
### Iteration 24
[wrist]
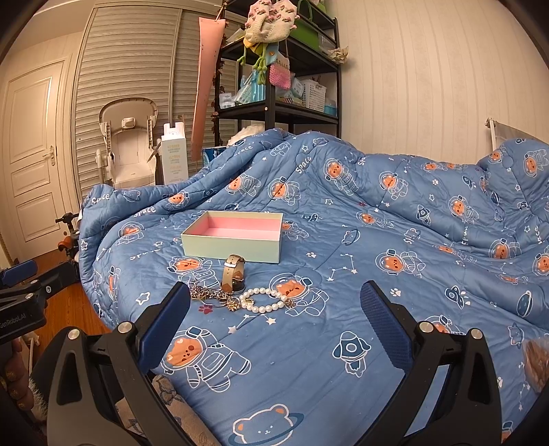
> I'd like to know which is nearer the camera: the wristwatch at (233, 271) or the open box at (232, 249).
That's the wristwatch.

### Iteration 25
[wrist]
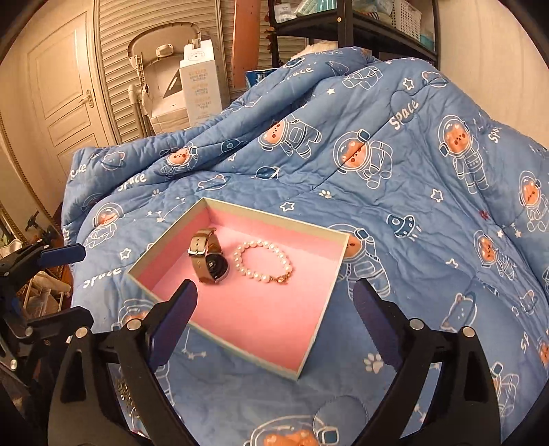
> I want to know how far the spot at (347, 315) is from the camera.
Around 193 mm.

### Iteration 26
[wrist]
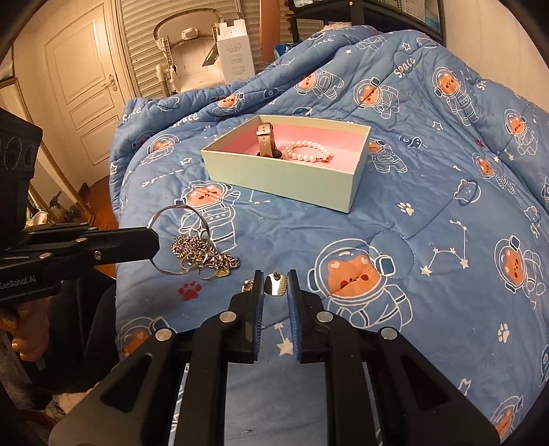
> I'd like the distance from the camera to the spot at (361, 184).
Estimated at 248 mm.
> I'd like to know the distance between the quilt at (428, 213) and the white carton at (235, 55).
Looks like 754 mm.
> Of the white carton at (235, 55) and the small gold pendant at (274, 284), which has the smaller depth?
The small gold pendant, it seems.

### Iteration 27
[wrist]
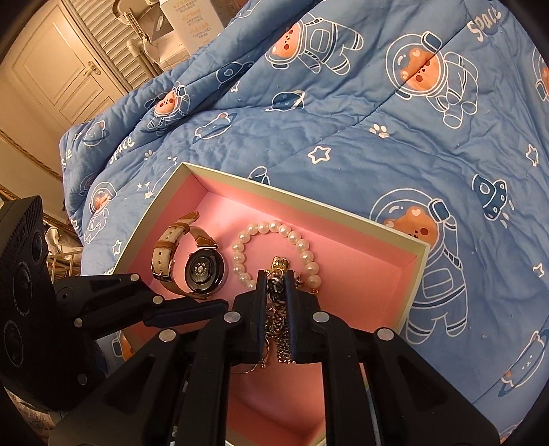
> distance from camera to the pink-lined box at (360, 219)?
Approximately 104 mm.
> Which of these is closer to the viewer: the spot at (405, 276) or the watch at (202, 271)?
I'd say the spot at (405, 276).
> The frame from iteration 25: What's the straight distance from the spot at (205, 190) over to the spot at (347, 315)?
It's about 308 mm.
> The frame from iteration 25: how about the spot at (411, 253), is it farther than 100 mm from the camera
Yes.
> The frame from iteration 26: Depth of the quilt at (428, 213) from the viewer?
The camera is 202 mm from the quilt at (428, 213).
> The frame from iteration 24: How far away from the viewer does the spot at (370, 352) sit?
I'd estimate 200 mm.
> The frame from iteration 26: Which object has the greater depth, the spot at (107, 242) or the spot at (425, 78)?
Looks like the spot at (425, 78).
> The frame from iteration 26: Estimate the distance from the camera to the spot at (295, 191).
It's about 230 mm away.
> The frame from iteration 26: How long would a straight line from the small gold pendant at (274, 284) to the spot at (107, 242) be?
approx 102 mm
